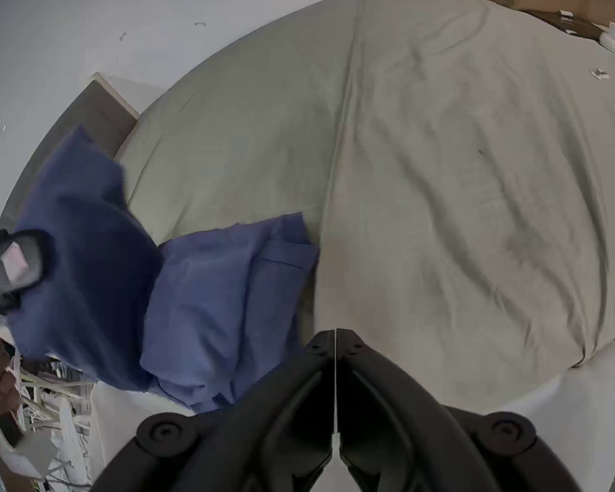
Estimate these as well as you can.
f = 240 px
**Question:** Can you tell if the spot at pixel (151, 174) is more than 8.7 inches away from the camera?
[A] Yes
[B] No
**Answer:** A

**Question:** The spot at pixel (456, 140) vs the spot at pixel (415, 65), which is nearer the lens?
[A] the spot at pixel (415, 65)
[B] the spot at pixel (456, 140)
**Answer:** B

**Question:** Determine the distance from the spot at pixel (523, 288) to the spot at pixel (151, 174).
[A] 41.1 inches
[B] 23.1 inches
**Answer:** B

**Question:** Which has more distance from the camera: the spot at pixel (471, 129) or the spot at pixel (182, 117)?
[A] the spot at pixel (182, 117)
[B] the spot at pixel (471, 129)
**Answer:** A

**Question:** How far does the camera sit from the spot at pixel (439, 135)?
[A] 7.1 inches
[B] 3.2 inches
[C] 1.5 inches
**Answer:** A

